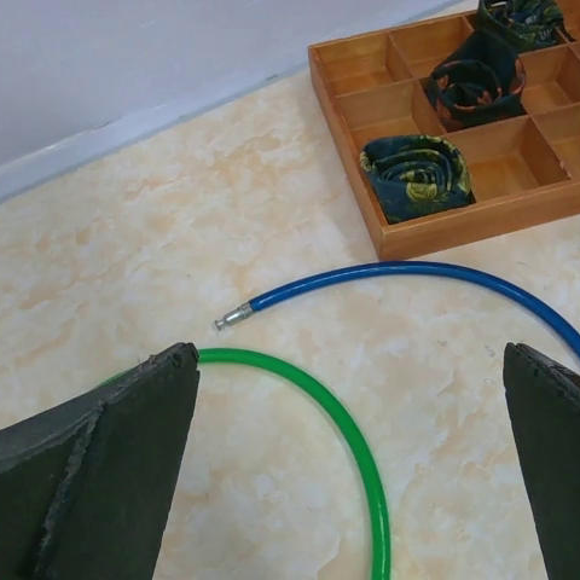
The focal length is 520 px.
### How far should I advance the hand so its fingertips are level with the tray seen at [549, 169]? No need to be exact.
0.31 m

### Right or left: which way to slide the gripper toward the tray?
right

